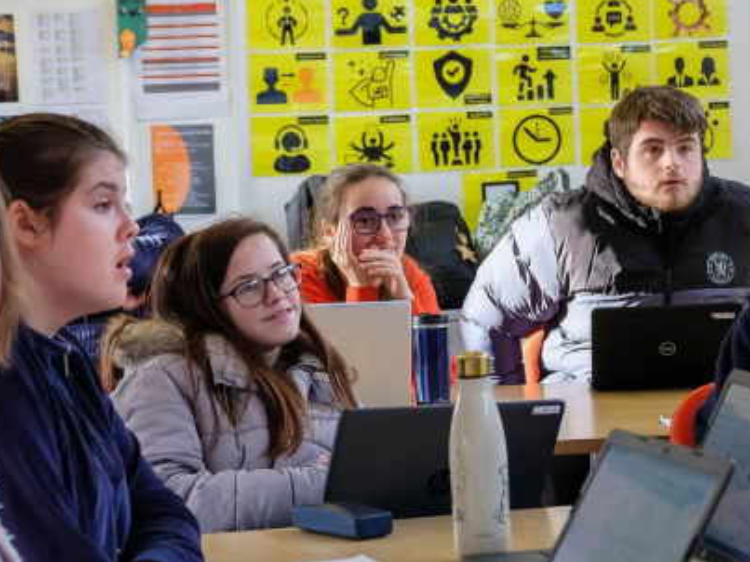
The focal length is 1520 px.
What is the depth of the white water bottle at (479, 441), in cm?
195.3
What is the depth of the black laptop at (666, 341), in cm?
357.8
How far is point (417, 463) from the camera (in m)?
2.221
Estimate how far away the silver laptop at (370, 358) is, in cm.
297.5
